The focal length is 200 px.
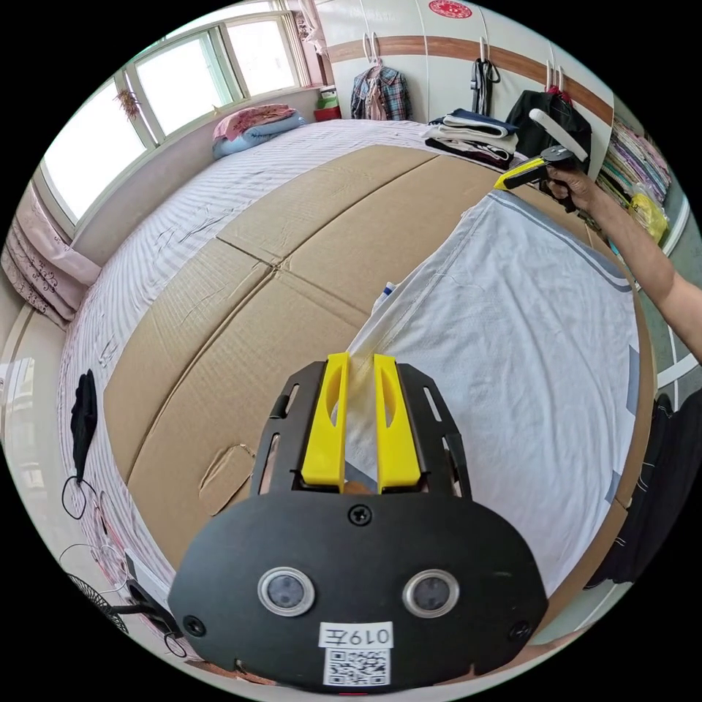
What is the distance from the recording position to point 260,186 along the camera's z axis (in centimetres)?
60.1

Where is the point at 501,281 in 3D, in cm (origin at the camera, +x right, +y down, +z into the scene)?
(23.3, -11.7, 26.5)

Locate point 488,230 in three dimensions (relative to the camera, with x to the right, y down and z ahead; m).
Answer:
(0.265, -0.248, 0.312)

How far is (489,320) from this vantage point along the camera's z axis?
9.65 inches

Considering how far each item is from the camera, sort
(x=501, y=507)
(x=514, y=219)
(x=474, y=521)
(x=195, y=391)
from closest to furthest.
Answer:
(x=474, y=521) → (x=501, y=507) → (x=195, y=391) → (x=514, y=219)

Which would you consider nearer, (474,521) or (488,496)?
(474,521)

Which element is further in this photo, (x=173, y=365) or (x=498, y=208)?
(x=498, y=208)

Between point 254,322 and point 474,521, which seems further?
point 254,322

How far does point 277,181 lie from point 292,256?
569 mm

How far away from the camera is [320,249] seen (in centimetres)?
34.1

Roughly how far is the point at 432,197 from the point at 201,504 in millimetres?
742

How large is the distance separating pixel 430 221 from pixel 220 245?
0.487m

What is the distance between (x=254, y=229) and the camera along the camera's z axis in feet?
1.325

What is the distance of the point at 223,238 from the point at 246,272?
20.0 centimetres

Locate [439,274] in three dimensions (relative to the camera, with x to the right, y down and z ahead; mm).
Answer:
(129, -123, 283)

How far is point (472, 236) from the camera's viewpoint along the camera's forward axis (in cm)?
30.9

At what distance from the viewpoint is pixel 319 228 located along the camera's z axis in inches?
14.46

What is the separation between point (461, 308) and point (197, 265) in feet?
1.900

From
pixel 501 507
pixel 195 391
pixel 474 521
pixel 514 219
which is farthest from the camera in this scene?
pixel 514 219

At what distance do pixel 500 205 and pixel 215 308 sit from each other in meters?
0.674

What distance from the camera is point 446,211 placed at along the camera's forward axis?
34.9cm

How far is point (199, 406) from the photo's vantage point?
0.856 ft

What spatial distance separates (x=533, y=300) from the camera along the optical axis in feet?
0.809
